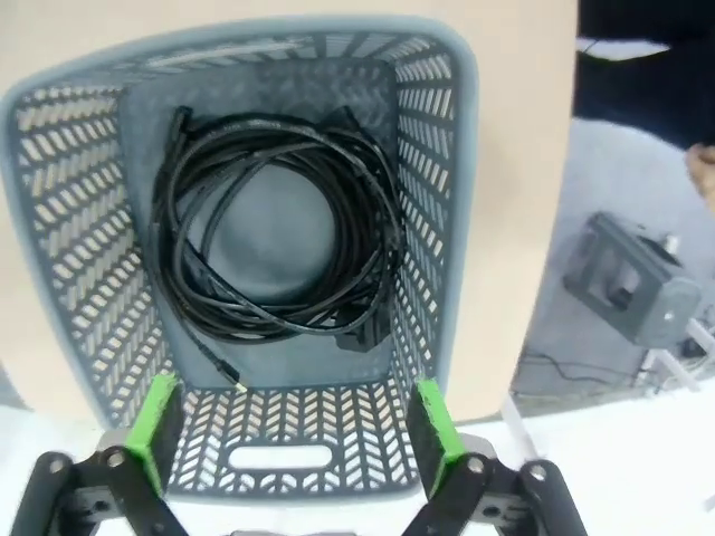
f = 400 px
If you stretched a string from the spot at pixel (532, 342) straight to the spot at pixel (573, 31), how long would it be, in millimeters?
1419mm
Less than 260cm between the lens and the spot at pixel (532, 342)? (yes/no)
yes
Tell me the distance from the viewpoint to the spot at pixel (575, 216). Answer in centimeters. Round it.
124cm
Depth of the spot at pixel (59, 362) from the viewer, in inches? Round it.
14in
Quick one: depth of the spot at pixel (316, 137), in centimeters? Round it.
23cm
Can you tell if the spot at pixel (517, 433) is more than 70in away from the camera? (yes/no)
no
